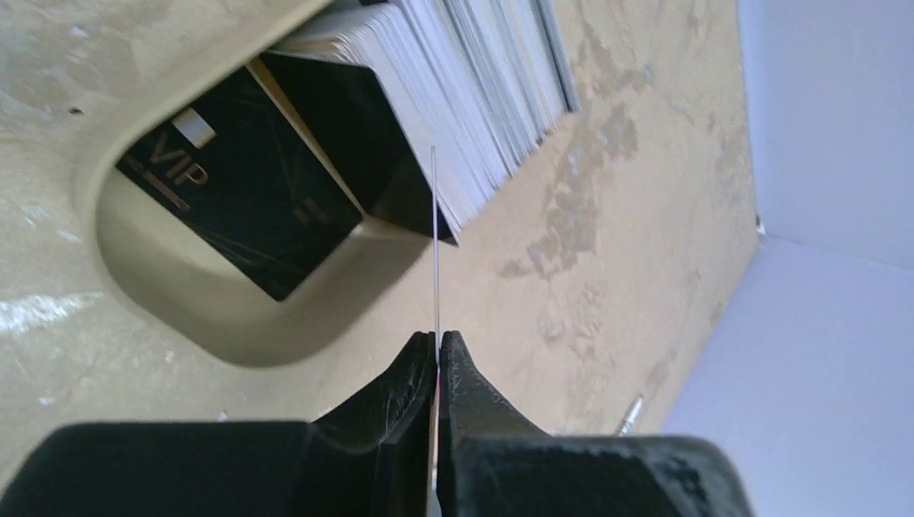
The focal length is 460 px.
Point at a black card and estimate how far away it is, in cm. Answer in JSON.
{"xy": [223, 164], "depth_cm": 16.9}
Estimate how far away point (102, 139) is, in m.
0.14
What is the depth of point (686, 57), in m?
0.39
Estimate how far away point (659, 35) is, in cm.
34.9
